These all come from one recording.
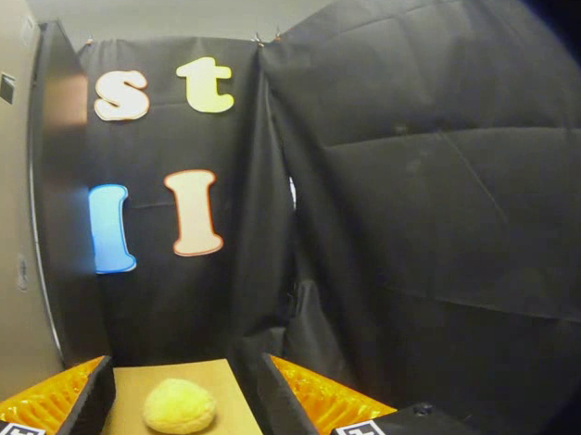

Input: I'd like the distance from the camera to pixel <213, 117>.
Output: Estimated at 91.4 cm.
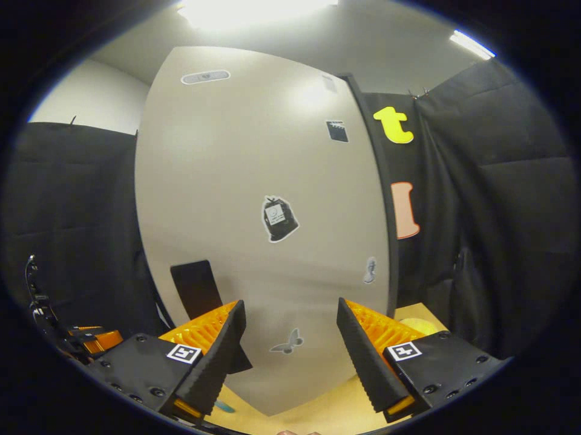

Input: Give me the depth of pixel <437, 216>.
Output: Close to 74.5 cm.
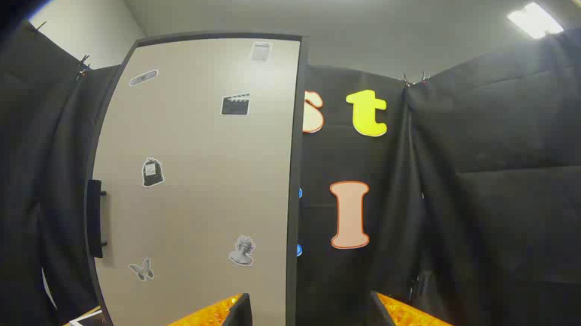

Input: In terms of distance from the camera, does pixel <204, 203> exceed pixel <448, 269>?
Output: No
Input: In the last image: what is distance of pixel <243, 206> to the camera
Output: Pixel <243, 206> sits about 34.8 cm away.
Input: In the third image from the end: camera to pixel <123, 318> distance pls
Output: Looks like 73.5 cm.
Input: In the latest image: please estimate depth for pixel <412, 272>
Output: It's roughly 66.5 cm from the lens.
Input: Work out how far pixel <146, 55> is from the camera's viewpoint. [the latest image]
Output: The depth is 38.4 cm.
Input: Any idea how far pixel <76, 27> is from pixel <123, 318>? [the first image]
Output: Close to 123.0 cm.
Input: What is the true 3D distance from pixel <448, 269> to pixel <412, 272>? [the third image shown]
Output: They're about 18.4 cm apart.
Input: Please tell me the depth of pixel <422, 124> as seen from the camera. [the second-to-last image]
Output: 76.5 cm or so.
